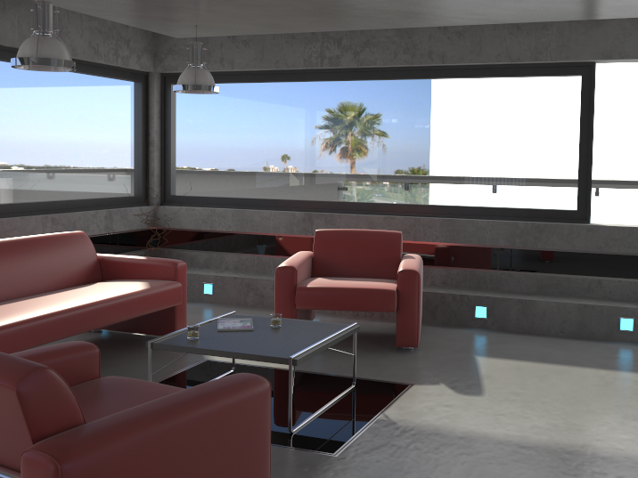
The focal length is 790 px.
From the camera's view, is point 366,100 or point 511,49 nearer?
point 511,49

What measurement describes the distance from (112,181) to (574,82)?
15.8 feet

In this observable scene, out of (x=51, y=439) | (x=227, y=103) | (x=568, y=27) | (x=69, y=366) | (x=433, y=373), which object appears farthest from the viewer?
(x=227, y=103)

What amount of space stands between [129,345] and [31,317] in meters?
1.52

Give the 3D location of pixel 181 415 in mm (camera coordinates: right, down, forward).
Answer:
(-470, 603, 2759)

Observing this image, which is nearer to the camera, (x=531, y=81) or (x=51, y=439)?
(x=51, y=439)

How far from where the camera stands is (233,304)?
27.0 feet

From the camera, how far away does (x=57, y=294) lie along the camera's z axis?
5.91m

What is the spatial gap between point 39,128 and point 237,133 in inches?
82.7

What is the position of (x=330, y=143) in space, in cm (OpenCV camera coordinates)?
(12, -100, 827)

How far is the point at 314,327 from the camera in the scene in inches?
206

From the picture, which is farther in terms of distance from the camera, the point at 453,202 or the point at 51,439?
the point at 453,202

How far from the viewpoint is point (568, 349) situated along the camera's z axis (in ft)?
21.1

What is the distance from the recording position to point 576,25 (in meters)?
7.01

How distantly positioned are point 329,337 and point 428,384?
955mm

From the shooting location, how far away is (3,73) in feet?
23.1

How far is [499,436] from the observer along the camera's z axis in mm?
4410

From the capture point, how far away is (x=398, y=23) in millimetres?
6347

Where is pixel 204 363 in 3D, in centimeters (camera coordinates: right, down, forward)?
(-85, 92, 595)

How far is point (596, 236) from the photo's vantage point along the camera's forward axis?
7.11 m

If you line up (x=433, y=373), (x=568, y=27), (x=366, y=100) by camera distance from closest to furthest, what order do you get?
(x=433, y=373)
(x=568, y=27)
(x=366, y=100)

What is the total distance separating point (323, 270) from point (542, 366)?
2128mm

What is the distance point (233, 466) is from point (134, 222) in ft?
19.7
